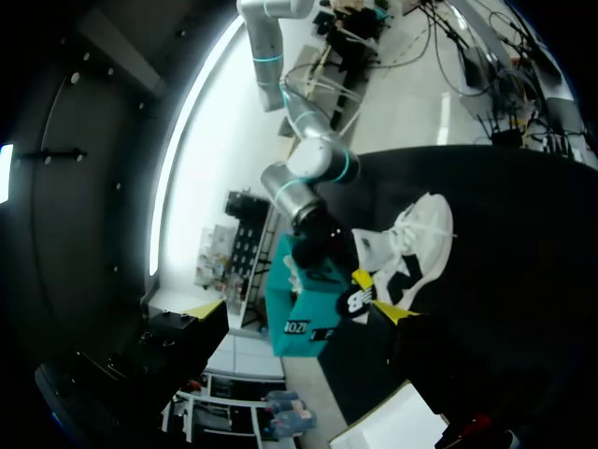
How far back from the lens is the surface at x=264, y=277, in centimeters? Around 358.1 cm.
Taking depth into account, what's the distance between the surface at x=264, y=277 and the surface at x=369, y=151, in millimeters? My estimate is 2773 mm.
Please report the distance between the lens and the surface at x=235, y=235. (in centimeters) 283.7 cm from the camera.
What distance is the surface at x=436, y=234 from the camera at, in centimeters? Around 26.3 cm.
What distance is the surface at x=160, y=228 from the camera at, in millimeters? 2911 mm.
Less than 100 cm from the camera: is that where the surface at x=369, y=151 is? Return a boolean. False
